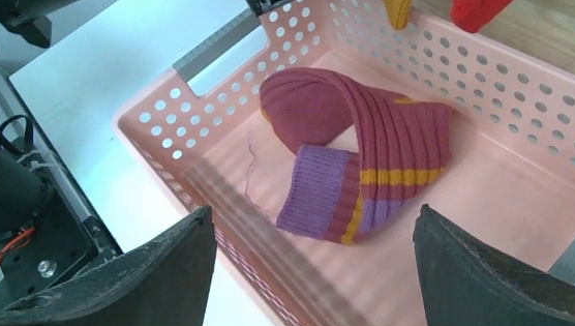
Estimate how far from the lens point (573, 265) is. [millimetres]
approximately 185 millimetres
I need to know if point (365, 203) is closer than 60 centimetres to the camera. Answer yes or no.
yes
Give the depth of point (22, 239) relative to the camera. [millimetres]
approximately 388 millimetres
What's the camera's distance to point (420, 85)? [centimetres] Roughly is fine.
approximately 35 centimetres
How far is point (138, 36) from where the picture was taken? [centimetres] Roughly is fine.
approximately 54 centimetres
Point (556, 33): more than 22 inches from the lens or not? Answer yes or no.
no
